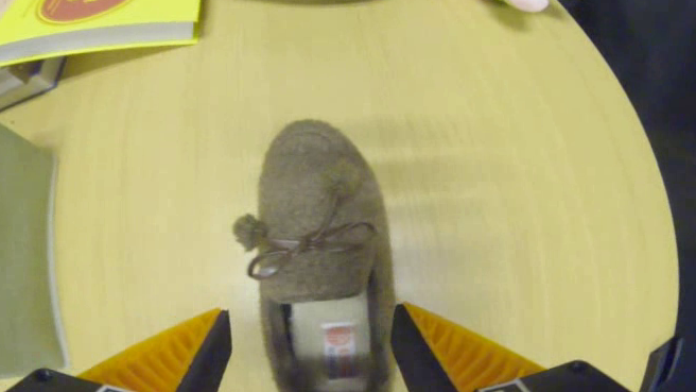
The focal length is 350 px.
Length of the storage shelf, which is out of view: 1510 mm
What is the range offset of the yellow book at (99, 9) behind the shoe at (324, 274)? 8.8 centimetres
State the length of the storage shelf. The storage shelf is 1510 mm long.
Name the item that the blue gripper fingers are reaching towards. The gripper fingers are actually orange and black, not blue, and they are on either side of a brown slipper-like shoe.
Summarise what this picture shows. A gripper with two fingers is positioned over a fuzzy brown shoe with a bow on a light wooden table, with a bright yellow item and other objects around the edges.
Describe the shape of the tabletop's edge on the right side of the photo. The tabletop's edge is curved and rounded there.
